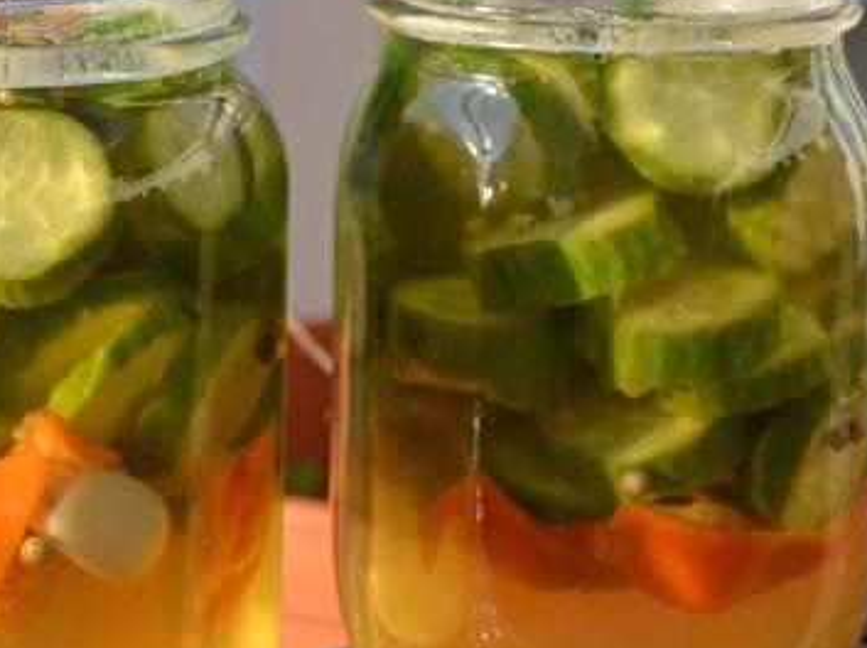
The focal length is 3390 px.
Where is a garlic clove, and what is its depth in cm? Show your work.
Location: (109, 526)
Opposite edges: (52, 506), (163, 546)
Span in pixels = sqrt((163 - 52)**2 + (546 - 506)**2) = 118 px
Actual span ~ 1.5 cm
Depth = focal length * actual span / span in pixels = 3390 * 1.5 / 118 = 43.1 cm
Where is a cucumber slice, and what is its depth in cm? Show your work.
Location: (578, 254)
Opposite edges: (470, 276), (681, 229)
Span in pixels = sqrt((681 - 470)**2 + (276 - 229)**2) = 216 px
Actual span ~ 2.9 cm
Depth = focal length * actual span / span in pixels = 3390 * 2.9 / 216 = 45.5 cm
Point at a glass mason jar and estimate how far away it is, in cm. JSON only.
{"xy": [607, 325], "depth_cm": 45.7}
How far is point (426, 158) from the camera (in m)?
0.473
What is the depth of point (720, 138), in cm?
45.8
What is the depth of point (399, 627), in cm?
48.5
